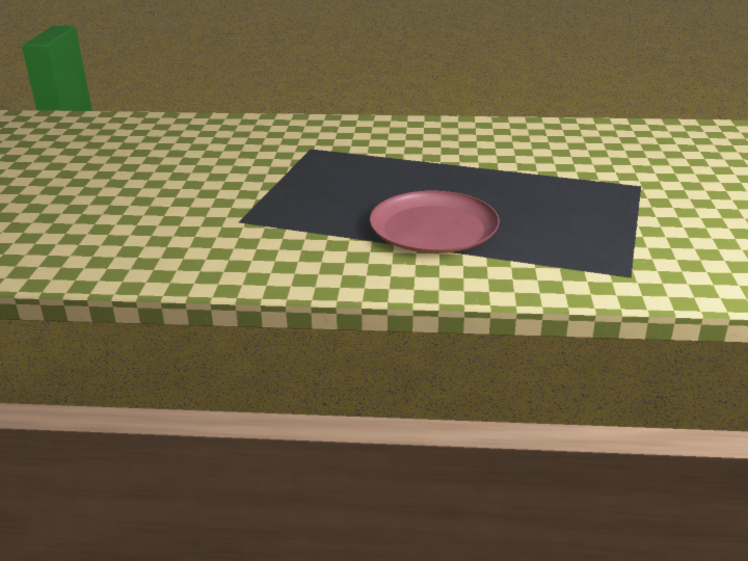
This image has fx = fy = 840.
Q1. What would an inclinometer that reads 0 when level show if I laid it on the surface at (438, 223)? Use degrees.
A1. 0 deg.

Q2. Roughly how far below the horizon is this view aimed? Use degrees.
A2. 31 deg.

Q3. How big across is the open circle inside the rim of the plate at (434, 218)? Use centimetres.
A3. 14 centimetres.

